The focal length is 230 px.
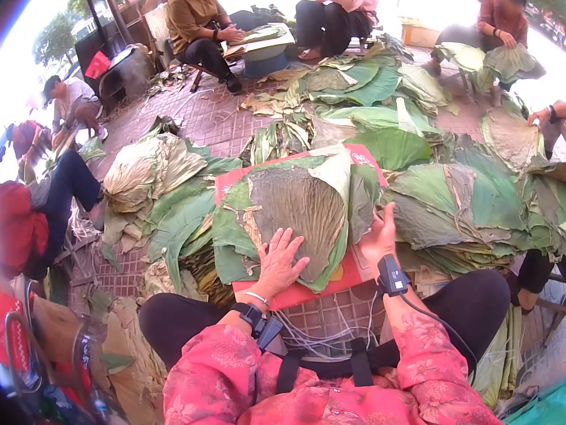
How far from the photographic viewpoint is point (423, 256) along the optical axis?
479 mm

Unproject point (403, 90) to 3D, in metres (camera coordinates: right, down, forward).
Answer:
(0.611, -0.659, 0.993)

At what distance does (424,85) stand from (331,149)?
88.8 centimetres

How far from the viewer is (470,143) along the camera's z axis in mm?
789

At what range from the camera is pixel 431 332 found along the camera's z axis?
267 mm

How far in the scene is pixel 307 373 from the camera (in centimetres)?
32.6

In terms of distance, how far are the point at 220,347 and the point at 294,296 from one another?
0.212m

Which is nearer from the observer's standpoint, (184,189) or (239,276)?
(239,276)

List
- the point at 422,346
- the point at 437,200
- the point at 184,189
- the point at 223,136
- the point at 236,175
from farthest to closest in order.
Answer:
the point at 223,136 > the point at 184,189 > the point at 236,175 > the point at 437,200 > the point at 422,346

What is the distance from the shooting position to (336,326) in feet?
2.120

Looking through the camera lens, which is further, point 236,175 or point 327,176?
point 236,175

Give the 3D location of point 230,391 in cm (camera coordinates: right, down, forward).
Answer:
(-9.7, 28.5, 29.0)

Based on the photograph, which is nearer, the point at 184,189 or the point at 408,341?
the point at 408,341

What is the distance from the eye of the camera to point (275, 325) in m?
0.401

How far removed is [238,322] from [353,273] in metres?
0.273

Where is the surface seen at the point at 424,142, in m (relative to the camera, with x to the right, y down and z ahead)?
(0.471, -0.245, 0.661)

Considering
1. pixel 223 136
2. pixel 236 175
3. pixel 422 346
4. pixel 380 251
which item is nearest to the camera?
pixel 422 346

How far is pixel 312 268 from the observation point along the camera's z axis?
49.3 cm

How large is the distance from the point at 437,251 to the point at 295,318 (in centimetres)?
46.3

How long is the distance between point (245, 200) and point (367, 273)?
34.5 cm

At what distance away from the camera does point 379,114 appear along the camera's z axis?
2.823 feet

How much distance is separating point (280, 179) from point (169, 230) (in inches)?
21.26

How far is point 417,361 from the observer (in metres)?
0.246
